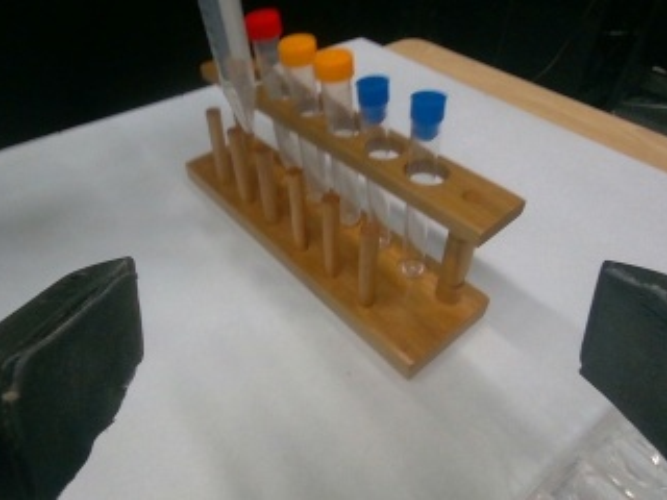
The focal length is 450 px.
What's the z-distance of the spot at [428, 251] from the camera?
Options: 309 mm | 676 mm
309 mm

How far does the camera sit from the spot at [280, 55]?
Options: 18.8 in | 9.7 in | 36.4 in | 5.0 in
9.7 in

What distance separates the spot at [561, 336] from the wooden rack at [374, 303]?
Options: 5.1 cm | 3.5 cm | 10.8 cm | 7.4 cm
10.8 cm

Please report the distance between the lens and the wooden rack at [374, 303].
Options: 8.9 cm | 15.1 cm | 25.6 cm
25.6 cm

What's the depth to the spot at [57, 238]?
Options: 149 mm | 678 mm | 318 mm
318 mm

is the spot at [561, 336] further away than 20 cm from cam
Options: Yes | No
Yes

